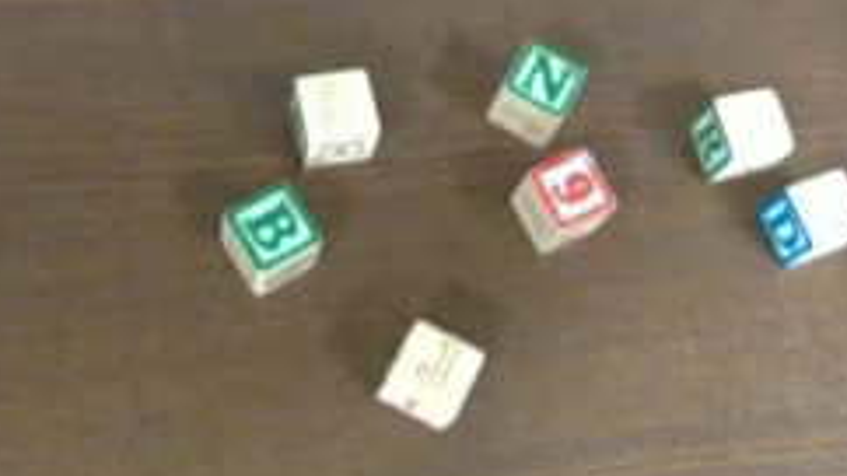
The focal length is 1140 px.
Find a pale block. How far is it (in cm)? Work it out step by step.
Location: (337, 120)
Endpoints: (330, 75), (341, 162)
Apparent size = √((341 - 330)² + (162 - 75)²) = 88 px
Actual size ≈ 3.6 cm
Depth = focal length · actual size / apparent size = 1140 · 3.6 / 88 = 46.6 cm
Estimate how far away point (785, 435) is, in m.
0.498
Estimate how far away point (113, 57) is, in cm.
49.4
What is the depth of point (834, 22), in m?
0.570
